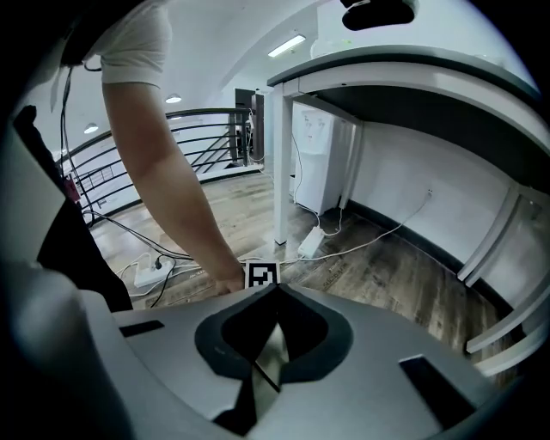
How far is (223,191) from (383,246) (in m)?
1.572

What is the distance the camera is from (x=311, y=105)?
429mm

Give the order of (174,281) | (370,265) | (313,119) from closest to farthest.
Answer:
(174,281)
(370,265)
(313,119)

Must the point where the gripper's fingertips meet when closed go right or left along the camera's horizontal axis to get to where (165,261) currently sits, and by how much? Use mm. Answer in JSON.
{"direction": "left", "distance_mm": 602}

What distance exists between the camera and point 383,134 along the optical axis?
0.620 meters

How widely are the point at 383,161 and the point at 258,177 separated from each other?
155.7cm

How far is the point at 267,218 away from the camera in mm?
943

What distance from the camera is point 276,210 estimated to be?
2.024 feet

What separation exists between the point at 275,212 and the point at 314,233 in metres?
0.263

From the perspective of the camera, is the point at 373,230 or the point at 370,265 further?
the point at 373,230

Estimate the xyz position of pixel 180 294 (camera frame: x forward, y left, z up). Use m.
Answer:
(0.445, 0.427, -0.324)

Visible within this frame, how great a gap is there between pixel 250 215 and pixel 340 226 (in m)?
0.673

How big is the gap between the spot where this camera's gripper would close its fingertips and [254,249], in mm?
604

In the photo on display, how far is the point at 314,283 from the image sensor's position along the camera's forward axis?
0.520m

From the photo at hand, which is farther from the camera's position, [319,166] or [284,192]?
[319,166]

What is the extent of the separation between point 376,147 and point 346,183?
358 millimetres

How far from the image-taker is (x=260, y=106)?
5.371 feet

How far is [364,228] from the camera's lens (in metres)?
0.848

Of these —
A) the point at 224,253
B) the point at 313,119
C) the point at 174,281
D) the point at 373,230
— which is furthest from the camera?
the point at 373,230

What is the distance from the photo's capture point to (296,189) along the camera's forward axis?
1.082 meters

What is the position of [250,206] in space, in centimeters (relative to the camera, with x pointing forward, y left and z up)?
(110.3, 23.0, 12.3)

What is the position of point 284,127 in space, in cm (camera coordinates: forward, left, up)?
(40.3, -2.5, 33.3)

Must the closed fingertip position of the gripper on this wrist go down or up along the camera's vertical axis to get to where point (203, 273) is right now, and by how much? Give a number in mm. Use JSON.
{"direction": "down", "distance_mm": 201}

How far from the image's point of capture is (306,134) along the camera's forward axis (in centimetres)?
80.2

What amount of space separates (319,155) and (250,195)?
30.72 inches

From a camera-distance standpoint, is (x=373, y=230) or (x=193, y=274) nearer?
(x=193, y=274)

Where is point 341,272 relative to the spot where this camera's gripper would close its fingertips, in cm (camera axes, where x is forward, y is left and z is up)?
(45.0, -31.4, -19.5)
